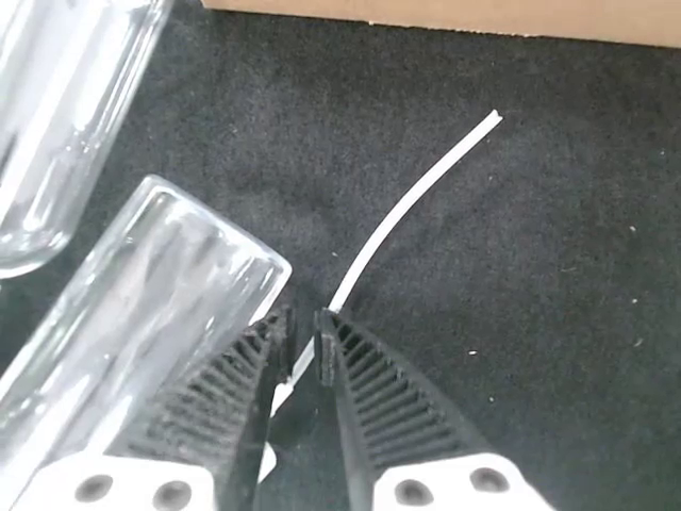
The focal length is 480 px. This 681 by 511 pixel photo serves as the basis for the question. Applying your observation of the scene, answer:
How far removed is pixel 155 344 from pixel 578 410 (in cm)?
13.6

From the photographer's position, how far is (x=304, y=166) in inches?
6.40

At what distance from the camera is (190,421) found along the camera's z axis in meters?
0.092

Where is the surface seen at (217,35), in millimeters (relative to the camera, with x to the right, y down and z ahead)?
(-39, -73, 165)

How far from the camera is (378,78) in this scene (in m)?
0.165

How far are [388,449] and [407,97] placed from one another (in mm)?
118

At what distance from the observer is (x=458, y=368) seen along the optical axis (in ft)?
0.522

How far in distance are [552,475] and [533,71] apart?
0.439 ft

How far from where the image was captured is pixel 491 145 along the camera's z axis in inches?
6.42

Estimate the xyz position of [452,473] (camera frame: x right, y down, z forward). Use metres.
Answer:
(0.019, 0.036, 0.078)

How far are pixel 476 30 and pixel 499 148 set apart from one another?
41mm

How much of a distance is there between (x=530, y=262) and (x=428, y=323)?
3.9cm

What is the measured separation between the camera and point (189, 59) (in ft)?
0.539

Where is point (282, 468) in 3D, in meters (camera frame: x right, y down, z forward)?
(-0.017, 0.070, 0.156)

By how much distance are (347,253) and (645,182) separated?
0.103 m

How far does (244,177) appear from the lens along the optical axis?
162 mm

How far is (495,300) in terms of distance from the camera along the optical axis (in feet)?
0.526

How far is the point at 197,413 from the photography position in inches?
3.69
